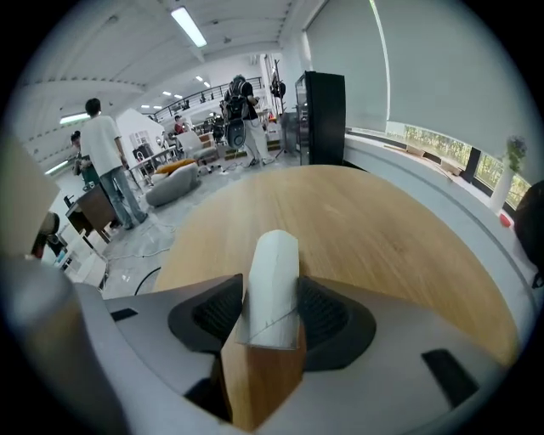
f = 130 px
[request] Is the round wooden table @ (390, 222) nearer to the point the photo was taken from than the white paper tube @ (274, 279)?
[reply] no
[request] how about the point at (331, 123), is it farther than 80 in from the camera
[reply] no
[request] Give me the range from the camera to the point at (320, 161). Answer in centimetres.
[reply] 124.4 cm
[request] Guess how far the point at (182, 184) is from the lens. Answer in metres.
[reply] 1.477 m
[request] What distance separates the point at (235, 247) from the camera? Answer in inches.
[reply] 6.7 in
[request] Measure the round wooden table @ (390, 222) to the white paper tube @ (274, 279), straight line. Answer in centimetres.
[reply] 19.7 cm
